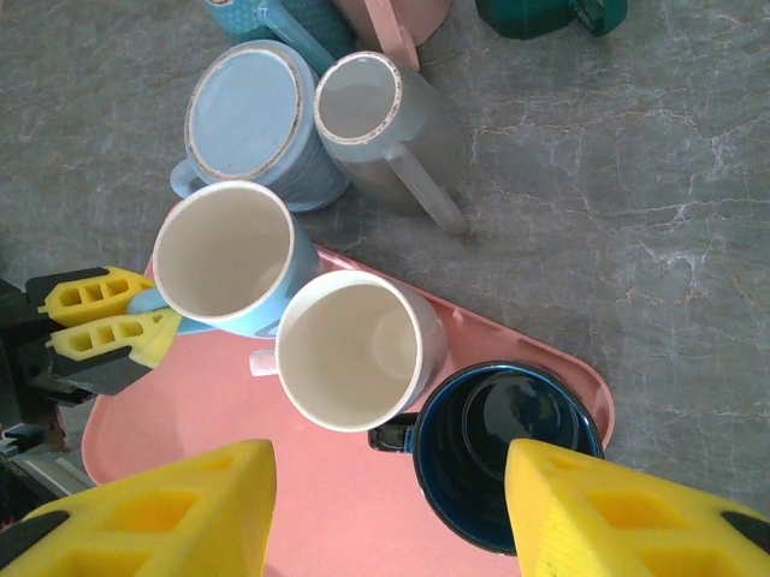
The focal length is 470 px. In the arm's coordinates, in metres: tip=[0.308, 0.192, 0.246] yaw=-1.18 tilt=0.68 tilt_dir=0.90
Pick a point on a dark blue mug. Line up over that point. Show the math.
Dark blue mug: pixel (493, 403)
Where the gripper would land: (517, 383)
Gap right in the image ≈ -0.015 m
Gap up in the image ≈ -0.013 m
Image right, in the arm's axes = (cos(yaw), sin(yaw)) = (cos(-1.18), sin(-1.18)) = (0.381, -0.925)
Image up, in the arm's axes = (-sin(yaw), cos(yaw)) = (0.925, 0.381)
Move = gap right × image right + gap up × image up = -0.015 × (0.381, -0.925) + (-0.013) × (0.925, 0.381) = (-0.018, 0.009) m
Target = tip + move = (0.308, 0.192) + (-0.018, 0.009) = (0.290, 0.201) m
Length of the move = √((-0.018)² + 0.009²) = 0.02012 m
Lined up before the move (within 0.02 m)? 0.02012 ≥ 0.02, so no
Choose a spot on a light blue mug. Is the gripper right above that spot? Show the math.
Light blue mug: pixel (234, 257)
Where the gripper would land: (517, 383)
Gap right in the image ≈ -0.164 m
Gap up in the image ≈ 0.078 m
Image right, in the arm's axes = (cos(yaw), sin(yaw)) = (cos(-1.18), sin(-1.18)) = (0.381, -0.925)
Image up, in the arm's axes = (-sin(yaw), cos(yaw)) = (0.925, 0.381)
Move = gap right × image right + gap up × image up = -0.164 × (0.381, -0.925) + 0.078 × (0.925, 0.381) = (0.010, 0.181) m
Target = tip + move = (0.308, 0.192) + (0.010, 0.181) = (0.318, 0.373) m
Length of the move = √(0.010² + 0.181²) = 0.181 m
Lined up (within 0.02 m)? 0.181 ≥ 0.02, so no
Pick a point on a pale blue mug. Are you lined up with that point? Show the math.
Pale blue mug: pixel (311, 24)
Where the gripper would land: (517, 383)
Gap right in the image ≈ -0.122 m
Gap up in the image ≈ 0.242 m
Image right, in the arm's axes = (cos(yaw), sin(yaw)) = (cos(-1.18), sin(-1.18)) = (0.381, -0.925)
Image up, in the arm's axes = (-sin(yaw), cos(yaw)) = (0.925, 0.381)
Move = gap right × image right + gap up × image up = -0.122 × (0.381, -0.925) + 0.242 × (0.925, 0.381) = (0.177, 0.205) m
Target = tip + move = (0.308, 0.192) + (0.177, 0.205) = (0.485, 0.397) m
Length of the move = √(0.177² + 0.205²) = 0.271 m
Lined up (within 0.02 m)? 0.271 ≥ 0.02, so no
